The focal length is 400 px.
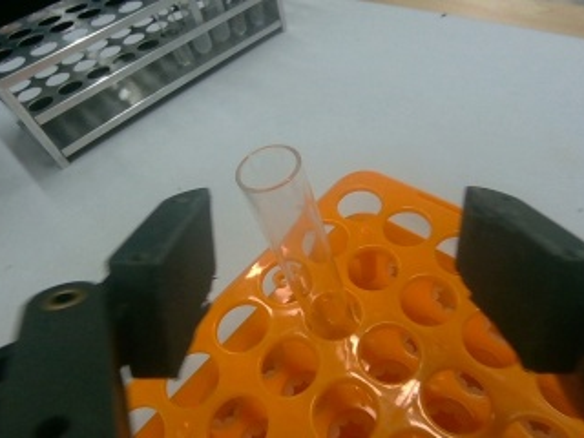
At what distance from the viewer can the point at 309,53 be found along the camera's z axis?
0.353 meters

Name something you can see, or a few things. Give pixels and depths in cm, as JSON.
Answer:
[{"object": "tube", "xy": [292, 239], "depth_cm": 9.9}, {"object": "orange rack", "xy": [433, 365], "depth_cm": 11.7}]

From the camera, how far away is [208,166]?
0.277 m

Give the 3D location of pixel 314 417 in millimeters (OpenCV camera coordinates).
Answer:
(7, 57, 114)

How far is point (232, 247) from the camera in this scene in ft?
0.741

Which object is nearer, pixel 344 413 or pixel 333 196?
pixel 344 413

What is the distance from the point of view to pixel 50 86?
28.7 cm

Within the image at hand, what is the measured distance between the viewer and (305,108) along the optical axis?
301 millimetres

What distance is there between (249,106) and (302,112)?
46 millimetres

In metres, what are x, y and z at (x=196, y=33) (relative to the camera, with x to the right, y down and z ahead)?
(-0.079, -0.154, 0.332)

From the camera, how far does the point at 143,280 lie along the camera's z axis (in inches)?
2.78

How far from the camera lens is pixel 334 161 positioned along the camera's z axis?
0.841 ft

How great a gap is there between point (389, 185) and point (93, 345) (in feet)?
0.435

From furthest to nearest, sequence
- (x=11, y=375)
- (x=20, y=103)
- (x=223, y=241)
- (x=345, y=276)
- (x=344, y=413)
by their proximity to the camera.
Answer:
1. (x=20, y=103)
2. (x=223, y=241)
3. (x=345, y=276)
4. (x=344, y=413)
5. (x=11, y=375)

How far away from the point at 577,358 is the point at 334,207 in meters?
0.106

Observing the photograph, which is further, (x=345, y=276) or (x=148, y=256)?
(x=345, y=276)

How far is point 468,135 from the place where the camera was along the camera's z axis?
0.247m

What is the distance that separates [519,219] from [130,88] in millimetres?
315
